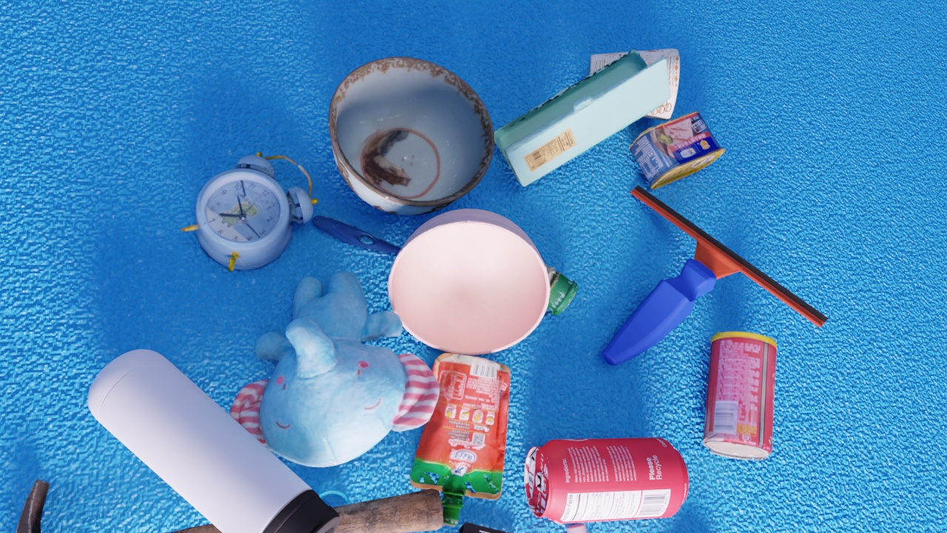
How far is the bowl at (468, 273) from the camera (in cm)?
64.8
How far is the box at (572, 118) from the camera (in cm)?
71.6
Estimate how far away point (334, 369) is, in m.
0.532
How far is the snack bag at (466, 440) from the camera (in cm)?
63.8
